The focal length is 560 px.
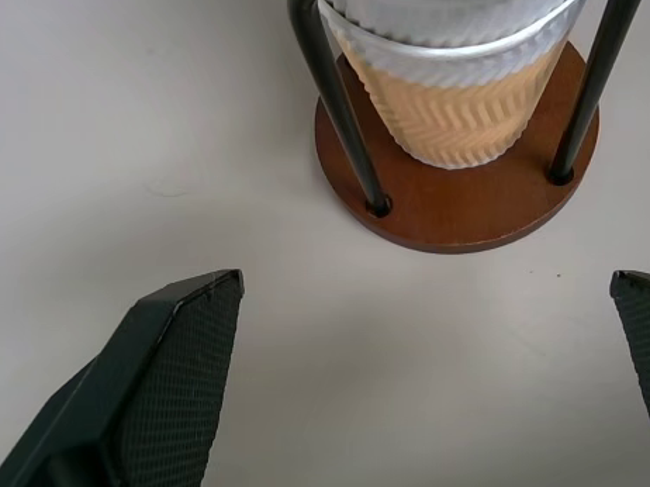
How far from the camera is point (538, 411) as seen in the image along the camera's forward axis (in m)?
0.177

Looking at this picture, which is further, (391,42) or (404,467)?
(404,467)

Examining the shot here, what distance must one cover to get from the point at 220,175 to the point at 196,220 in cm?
2.1

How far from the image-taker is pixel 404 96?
145mm

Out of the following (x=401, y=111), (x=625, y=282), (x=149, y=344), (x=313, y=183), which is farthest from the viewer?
(x=313, y=183)

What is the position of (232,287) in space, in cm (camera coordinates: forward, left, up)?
(10.0, 1.6, -0.8)

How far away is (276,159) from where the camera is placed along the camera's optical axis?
0.747 feet

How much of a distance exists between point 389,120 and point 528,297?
7.8 centimetres

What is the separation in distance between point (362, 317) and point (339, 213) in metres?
0.041

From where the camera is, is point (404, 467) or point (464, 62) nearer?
point (464, 62)

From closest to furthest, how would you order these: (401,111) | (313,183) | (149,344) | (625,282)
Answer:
(149,344) → (625,282) → (401,111) → (313,183)

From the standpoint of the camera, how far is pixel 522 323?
18.8cm

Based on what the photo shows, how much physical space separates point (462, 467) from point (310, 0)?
0.148 m

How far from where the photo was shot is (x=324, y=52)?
0.115m

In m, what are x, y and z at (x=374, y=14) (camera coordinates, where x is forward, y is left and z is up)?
(0.113, -0.010, 0.047)

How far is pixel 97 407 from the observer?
0.209ft

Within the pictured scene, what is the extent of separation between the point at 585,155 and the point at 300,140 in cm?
10.8

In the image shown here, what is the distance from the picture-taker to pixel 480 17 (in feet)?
0.347

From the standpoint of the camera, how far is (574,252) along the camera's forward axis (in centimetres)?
19.2

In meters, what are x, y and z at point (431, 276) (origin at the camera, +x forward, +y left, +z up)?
(0.200, -0.038, -0.012)

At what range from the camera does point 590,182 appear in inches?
7.86

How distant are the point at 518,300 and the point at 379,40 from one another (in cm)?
11.0

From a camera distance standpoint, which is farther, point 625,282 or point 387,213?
point 387,213
